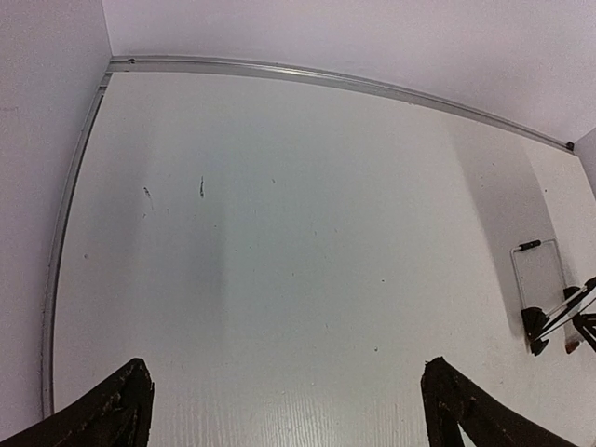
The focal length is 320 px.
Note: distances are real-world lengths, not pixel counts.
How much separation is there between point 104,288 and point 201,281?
4.05 inches

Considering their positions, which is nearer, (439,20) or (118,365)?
(118,365)

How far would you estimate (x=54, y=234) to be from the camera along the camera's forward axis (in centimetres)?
29.3

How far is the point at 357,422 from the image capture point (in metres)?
0.28

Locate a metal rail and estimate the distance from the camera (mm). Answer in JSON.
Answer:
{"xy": [326, 78], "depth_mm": 474}

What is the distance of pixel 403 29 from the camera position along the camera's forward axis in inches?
15.99

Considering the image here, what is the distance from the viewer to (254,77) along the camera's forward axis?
1.409ft

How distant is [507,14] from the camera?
34.8 centimetres

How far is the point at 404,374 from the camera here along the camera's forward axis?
31.1 centimetres

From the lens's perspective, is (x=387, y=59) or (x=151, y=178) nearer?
(x=151, y=178)

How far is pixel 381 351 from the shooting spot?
317mm

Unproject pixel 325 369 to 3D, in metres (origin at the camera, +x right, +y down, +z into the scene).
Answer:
(0.036, 0.155, 0.298)

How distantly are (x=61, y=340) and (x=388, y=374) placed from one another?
34.8cm

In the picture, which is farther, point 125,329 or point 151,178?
point 151,178

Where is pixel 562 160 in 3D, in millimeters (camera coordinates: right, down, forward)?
(681, -143, 581)

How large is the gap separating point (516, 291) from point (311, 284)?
1.088ft

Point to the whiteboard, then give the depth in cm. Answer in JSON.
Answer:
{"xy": [539, 279], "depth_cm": 41.3}

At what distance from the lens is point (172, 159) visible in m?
0.35

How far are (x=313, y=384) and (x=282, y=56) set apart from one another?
0.46 m
